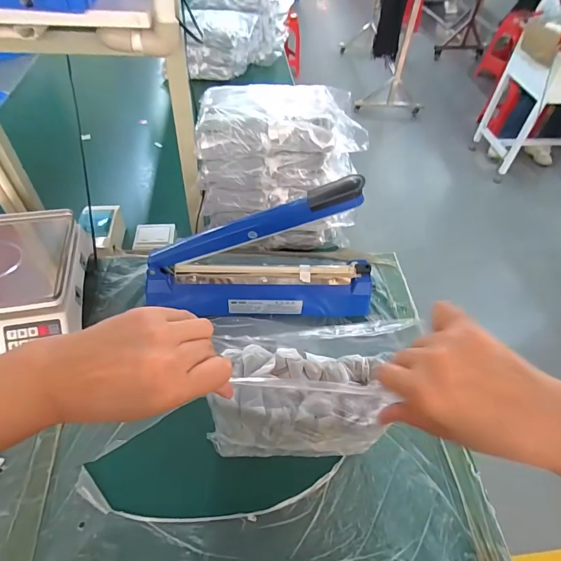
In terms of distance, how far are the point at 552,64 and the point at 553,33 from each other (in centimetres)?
15.0

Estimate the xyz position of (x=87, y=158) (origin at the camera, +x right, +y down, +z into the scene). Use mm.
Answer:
(-704, -447, 1379)

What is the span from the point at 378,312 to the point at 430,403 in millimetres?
467

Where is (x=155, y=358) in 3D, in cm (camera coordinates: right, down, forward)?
(-7.7, 4.8, 23.5)

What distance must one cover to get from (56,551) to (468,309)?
2219 mm

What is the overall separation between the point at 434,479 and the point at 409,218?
2.20 meters

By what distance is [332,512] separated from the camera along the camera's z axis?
0.50 metres

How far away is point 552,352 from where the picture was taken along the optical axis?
1.83 m

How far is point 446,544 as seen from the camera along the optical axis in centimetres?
48.8

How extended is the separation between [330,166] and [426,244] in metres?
1.89

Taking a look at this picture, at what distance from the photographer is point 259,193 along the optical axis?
76.1cm

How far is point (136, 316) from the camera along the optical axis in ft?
0.83

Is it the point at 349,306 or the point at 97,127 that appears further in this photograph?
the point at 97,127

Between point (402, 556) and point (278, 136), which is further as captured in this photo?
point (278, 136)

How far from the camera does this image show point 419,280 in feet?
7.95

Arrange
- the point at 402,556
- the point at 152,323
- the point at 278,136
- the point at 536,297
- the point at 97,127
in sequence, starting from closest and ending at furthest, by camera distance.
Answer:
the point at 152,323 < the point at 402,556 < the point at 278,136 < the point at 97,127 < the point at 536,297

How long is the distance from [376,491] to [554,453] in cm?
34.3

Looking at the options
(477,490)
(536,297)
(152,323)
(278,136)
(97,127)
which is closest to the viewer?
(152,323)

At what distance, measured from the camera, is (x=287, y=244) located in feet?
2.77

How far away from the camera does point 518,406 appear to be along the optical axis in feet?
0.77

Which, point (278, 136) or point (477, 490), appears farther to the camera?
point (278, 136)

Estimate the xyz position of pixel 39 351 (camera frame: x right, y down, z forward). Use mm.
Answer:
(-155, 46, 243)

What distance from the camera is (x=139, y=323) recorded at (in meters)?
0.25
